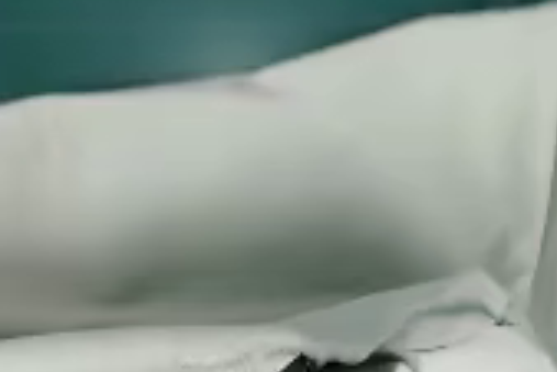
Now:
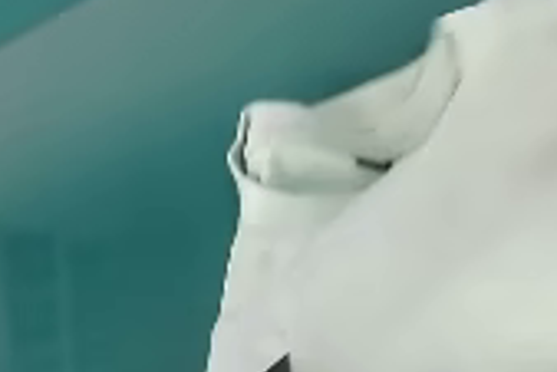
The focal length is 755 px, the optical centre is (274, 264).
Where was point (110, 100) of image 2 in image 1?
out of view
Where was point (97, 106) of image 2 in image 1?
out of view
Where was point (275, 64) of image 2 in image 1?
out of view
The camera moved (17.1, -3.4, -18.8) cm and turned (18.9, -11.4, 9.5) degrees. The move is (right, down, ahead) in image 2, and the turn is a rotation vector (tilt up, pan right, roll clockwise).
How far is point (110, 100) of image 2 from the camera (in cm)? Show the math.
In image 1: out of view, so can't triangulate
Depth by eye ≈ 49.3 cm
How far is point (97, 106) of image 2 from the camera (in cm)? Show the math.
In image 1: out of view, so can't triangulate
Depth by eye ≈ 49.8 cm
